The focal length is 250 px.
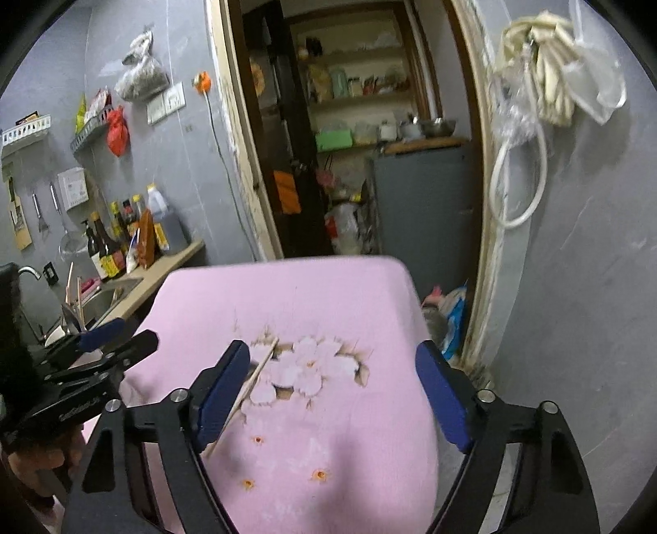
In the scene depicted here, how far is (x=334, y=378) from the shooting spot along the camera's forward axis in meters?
0.263

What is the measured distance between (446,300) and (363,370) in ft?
3.206

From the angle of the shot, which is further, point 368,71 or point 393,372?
point 368,71

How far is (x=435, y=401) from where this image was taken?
83 mm

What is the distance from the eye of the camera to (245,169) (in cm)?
65.7

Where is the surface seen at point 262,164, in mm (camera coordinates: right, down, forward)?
(-211, -349, 713)

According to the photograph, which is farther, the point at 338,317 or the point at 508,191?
the point at 508,191

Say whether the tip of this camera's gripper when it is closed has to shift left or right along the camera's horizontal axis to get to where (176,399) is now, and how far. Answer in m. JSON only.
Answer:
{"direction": "left", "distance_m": 0.051}

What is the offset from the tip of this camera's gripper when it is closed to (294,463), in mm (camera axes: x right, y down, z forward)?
(-33, 128, 47)

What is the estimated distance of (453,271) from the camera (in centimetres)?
113.9

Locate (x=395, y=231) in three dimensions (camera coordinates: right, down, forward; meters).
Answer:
(0.283, -0.198, 1.057)

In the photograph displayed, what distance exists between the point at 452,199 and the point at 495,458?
3.613 ft

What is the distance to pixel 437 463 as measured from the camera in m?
0.167

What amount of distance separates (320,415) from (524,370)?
2.557ft

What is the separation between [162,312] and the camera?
1.349 ft

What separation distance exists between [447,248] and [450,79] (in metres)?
0.949

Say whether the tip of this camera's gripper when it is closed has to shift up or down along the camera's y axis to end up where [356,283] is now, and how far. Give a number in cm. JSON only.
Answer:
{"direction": "up", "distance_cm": 2.6}

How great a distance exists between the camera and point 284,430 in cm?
21.2

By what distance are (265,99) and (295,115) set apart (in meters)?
0.215

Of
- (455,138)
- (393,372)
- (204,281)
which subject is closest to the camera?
(393,372)

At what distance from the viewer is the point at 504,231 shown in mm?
611

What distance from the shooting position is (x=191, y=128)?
583 mm

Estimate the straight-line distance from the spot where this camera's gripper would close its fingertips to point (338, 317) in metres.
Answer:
0.220

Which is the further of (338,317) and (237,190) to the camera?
(237,190)

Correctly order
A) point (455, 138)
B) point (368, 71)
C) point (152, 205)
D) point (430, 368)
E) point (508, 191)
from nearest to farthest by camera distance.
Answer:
point (430, 368) < point (508, 191) < point (152, 205) < point (455, 138) < point (368, 71)

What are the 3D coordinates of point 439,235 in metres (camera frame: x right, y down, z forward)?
(0.493, -0.187, 1.051)

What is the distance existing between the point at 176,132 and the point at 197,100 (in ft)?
0.420
